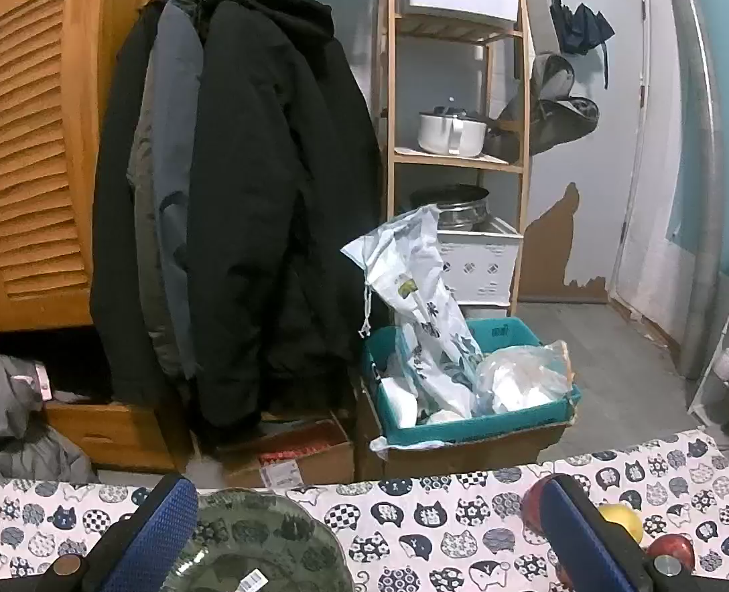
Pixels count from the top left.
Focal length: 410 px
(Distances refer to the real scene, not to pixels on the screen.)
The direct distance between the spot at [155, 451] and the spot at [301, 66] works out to 85 cm.
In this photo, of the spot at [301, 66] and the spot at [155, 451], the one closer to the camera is the spot at [301, 66].
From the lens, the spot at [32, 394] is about 68 cm away.
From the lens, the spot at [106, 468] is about 85 cm away.
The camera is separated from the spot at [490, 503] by 42 cm.
